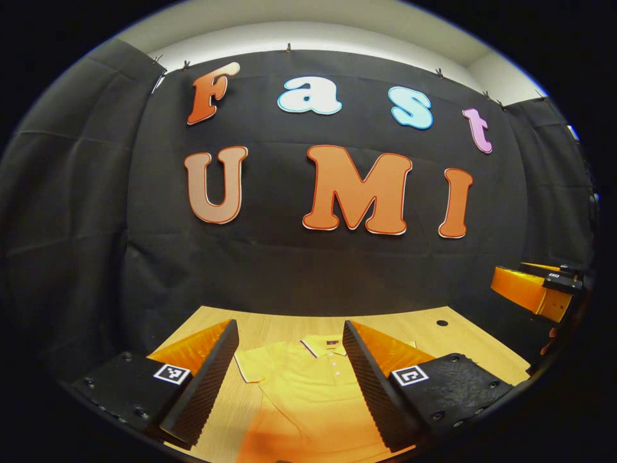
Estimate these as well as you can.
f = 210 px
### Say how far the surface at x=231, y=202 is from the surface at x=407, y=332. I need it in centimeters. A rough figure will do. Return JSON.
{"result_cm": 85}

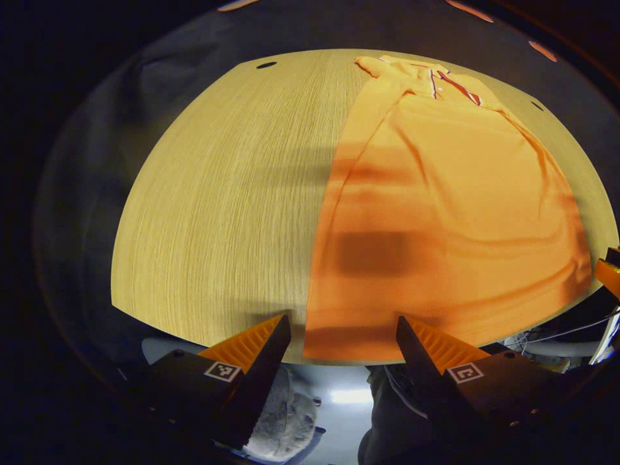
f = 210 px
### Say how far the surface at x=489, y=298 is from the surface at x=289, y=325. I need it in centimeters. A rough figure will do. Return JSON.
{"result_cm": 18}

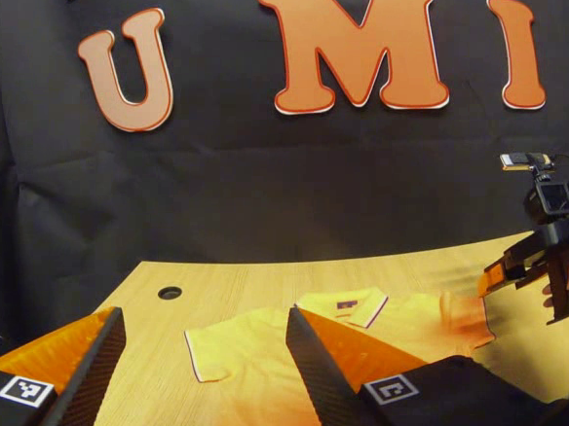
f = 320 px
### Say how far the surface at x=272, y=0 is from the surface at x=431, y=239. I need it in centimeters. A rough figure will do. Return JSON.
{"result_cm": 68}

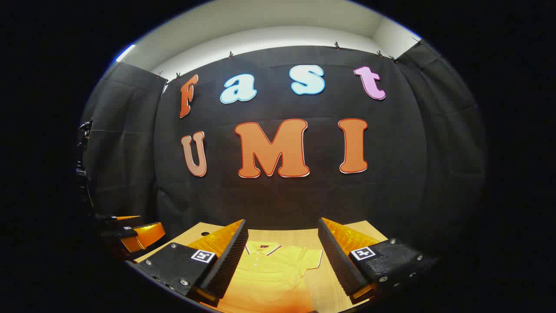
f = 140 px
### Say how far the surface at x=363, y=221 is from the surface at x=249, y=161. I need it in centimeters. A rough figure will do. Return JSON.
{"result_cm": 81}

